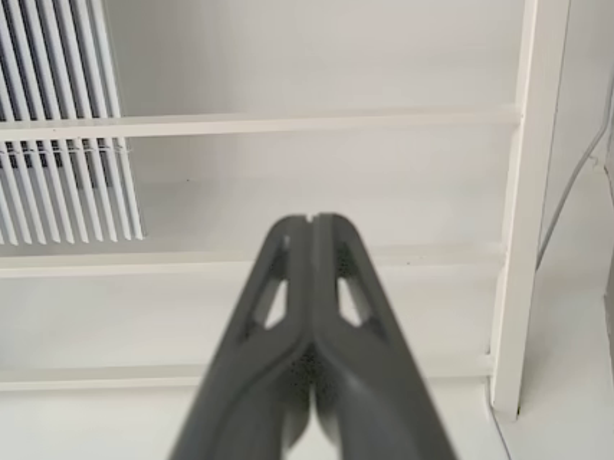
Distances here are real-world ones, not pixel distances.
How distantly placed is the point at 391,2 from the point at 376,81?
12.2 centimetres

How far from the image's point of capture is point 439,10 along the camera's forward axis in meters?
1.001

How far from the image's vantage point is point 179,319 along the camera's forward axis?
3.573 feet

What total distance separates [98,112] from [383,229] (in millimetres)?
502

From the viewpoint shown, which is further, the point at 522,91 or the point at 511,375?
the point at 511,375

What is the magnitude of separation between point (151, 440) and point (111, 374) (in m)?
0.115

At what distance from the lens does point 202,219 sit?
3.691 ft

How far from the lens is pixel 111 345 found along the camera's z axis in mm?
1081

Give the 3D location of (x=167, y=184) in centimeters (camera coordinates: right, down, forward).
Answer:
(-22.1, -7.6, 113.6)

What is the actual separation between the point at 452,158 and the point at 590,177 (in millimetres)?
218

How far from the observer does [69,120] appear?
84.5cm

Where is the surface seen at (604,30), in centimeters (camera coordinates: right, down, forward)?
(42.8, -28.5, 98.2)

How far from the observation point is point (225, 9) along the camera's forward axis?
100.6cm

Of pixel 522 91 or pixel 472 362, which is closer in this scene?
pixel 522 91

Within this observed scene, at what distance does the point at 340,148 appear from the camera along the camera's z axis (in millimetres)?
1096

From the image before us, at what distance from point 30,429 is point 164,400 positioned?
8.14 inches

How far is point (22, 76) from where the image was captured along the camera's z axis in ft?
2.747

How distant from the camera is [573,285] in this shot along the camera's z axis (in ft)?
3.571

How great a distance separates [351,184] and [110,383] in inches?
18.76

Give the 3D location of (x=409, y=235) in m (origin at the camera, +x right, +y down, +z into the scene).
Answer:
(0.172, 0.005, 1.149)
